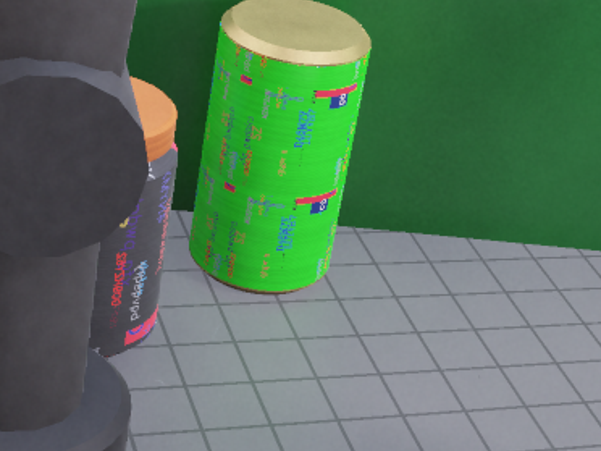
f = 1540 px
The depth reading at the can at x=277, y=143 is 656 mm.
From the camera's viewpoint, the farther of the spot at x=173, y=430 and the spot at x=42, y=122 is the spot at x=173, y=430.
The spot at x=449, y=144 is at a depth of 745 mm.
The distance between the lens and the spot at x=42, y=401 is 535 mm.
